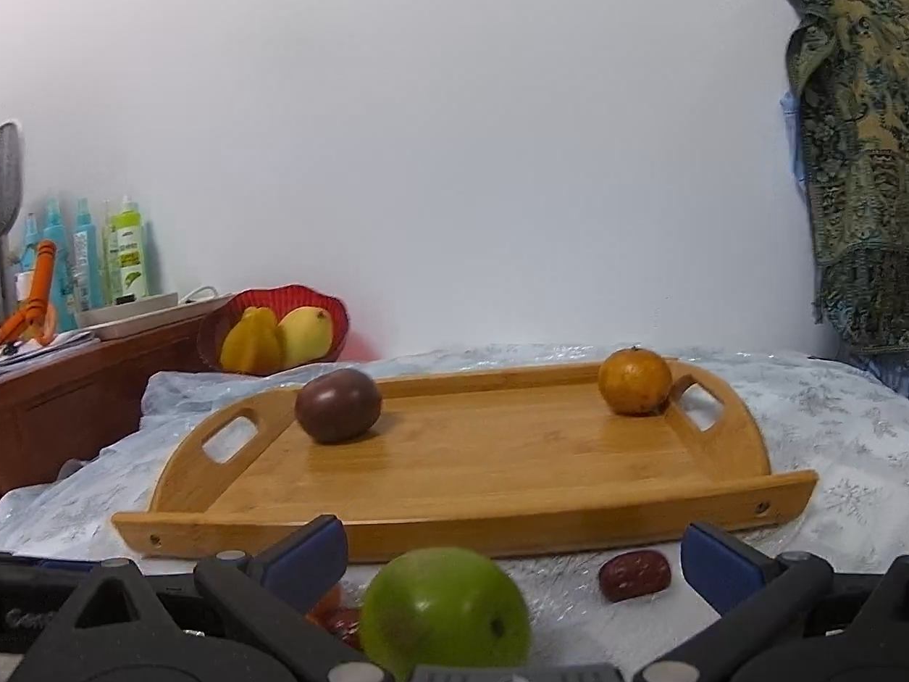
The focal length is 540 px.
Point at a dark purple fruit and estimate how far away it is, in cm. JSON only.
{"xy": [338, 404], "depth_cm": 37.1}
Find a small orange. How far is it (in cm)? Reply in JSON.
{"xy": [635, 380], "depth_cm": 37.6}
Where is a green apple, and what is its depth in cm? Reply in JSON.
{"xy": [445, 614], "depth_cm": 15.5}
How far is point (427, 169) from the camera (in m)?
0.754
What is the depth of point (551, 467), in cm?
31.9
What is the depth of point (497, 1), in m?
0.671
